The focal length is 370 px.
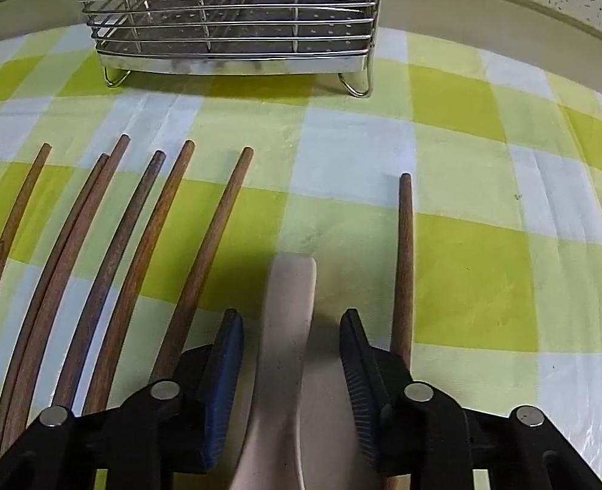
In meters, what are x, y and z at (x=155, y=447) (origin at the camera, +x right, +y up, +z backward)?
(-0.028, -0.040, -0.061)

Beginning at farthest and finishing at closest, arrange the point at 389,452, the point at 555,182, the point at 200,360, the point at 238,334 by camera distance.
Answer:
the point at 555,182
the point at 238,334
the point at 200,360
the point at 389,452

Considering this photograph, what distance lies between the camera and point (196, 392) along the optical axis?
80mm

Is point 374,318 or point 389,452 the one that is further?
point 374,318

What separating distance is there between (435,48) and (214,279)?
0.211 m

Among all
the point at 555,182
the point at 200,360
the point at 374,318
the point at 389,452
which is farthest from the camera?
the point at 555,182

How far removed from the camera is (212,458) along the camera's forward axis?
71 mm

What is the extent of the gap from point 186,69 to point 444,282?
0.518ft

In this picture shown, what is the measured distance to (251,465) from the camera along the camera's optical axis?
0.096 m

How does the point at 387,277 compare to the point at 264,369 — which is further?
the point at 387,277

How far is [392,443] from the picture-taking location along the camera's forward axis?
70 millimetres

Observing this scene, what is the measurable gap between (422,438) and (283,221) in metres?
0.105

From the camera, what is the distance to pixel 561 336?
12.9 centimetres

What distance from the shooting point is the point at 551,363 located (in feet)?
0.405

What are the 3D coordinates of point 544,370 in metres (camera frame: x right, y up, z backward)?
(0.100, -0.052, -0.122)

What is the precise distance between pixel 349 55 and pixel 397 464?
0.166m

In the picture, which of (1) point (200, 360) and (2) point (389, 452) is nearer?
(2) point (389, 452)

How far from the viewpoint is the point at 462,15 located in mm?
202

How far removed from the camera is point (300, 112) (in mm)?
184

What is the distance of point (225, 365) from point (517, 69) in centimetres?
26.8

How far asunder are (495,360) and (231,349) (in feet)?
0.325

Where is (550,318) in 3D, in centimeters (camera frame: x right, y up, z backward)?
(10.8, -3.3, -13.3)

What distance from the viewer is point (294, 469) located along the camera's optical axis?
9.6 cm
